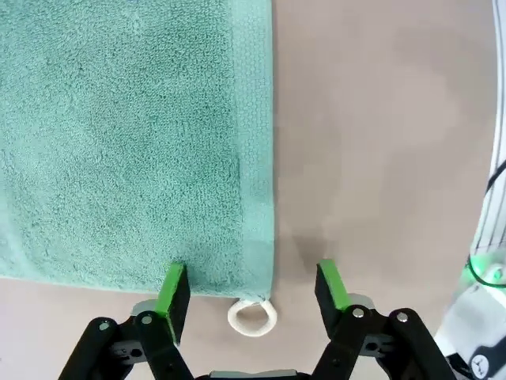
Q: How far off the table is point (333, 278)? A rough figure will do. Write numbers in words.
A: Three centimetres
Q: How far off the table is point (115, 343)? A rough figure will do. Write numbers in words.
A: Seven centimetres
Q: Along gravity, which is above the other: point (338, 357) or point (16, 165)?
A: Point (338, 357)
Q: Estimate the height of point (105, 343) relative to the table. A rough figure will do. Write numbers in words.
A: Seven centimetres
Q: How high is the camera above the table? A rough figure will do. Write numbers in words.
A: Thirteen centimetres
